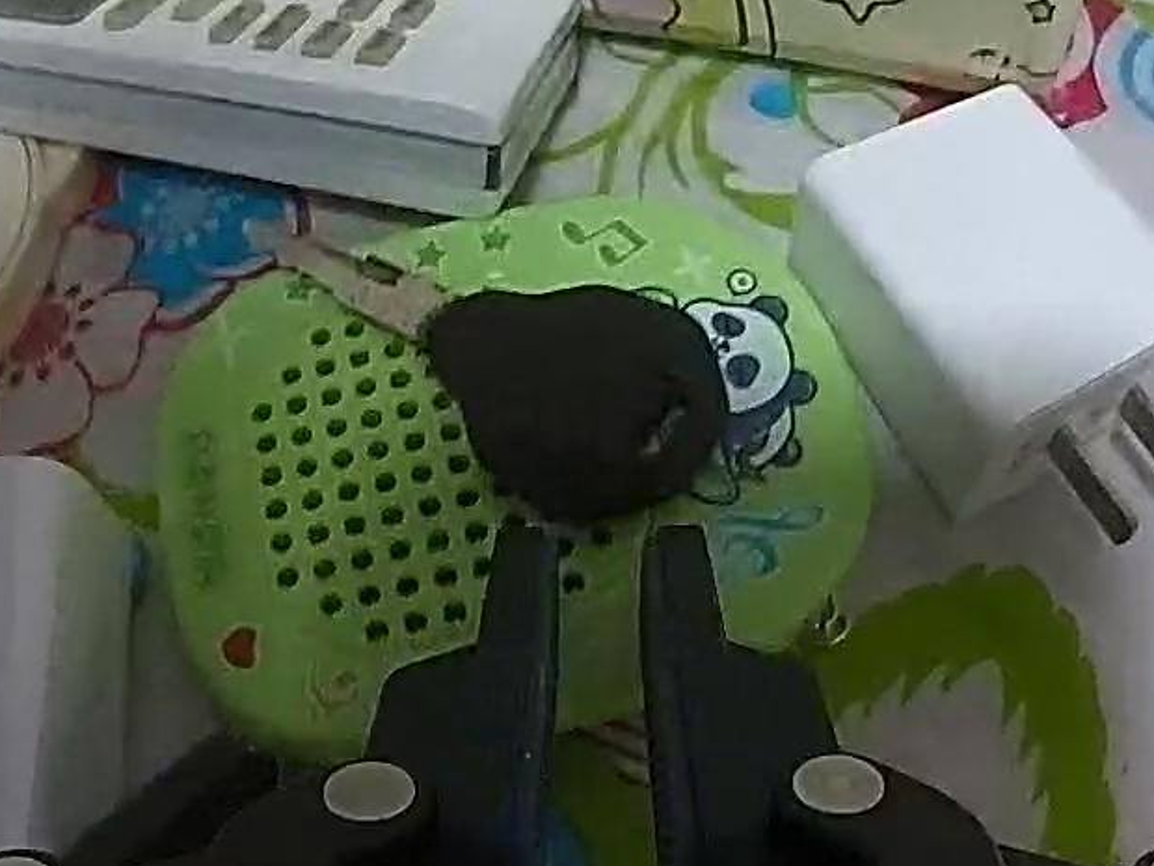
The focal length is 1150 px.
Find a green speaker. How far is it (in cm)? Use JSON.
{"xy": [505, 468], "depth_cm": 13.2}
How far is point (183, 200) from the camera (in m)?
0.18
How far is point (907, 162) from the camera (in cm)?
14.5
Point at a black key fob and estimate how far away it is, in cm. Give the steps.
Location: (581, 406)
Opposite edges: (470, 444), (704, 333)
Size in pixels = sqrt((704 - 470)**2 + (444 - 333)**2) = 259 px
Actual size ~ 3.1 cm
Distance from the camera = focal length * actual size / size in pixels = 1150 * 3.1 / 259 = 13.8 cm
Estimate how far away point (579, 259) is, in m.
0.15
